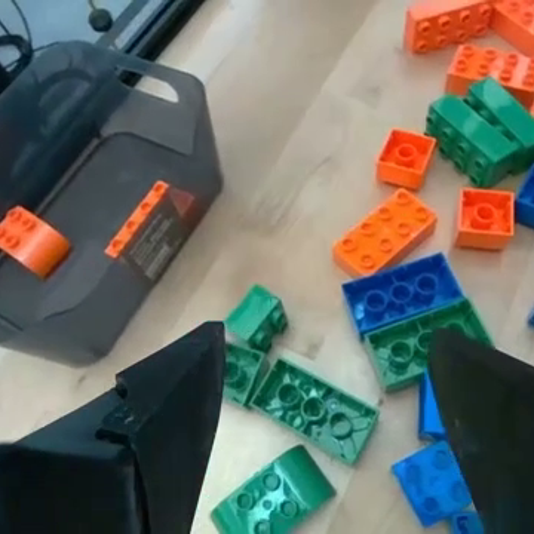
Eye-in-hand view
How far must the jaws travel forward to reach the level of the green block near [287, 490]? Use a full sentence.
Only counting the approach direction, the green block near [287, 490] is forward of the fingertip plane by 10.4 centimetres.

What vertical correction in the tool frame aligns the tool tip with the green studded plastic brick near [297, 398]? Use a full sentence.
In the eye-in-hand camera, the up/down gap between the gripper's aim and the green studded plastic brick near [297, 398] is 10.5 centimetres down.

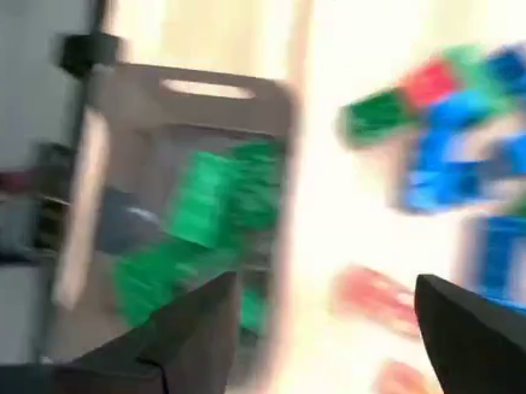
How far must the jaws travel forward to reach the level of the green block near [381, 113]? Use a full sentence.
Only counting the approach direction, the green block near [381, 113] is forward of the fingertip plane by 22.6 centimetres.

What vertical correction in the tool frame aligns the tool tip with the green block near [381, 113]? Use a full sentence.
In the eye-in-hand camera, the up/down gap between the gripper's aim and the green block near [381, 113] is 2.5 centimetres up.

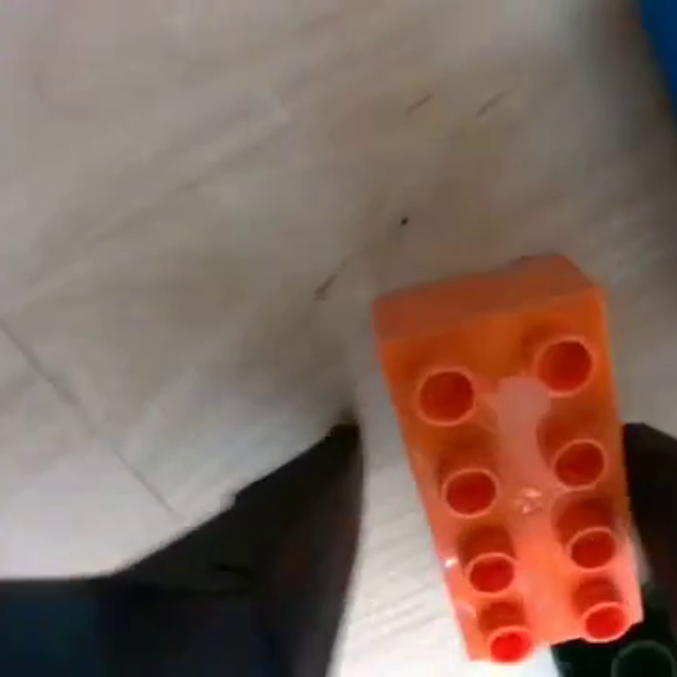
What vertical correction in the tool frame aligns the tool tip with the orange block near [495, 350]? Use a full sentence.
In the eye-in-hand camera, the up/down gap between the gripper's aim and the orange block is 2.7 centimetres up.

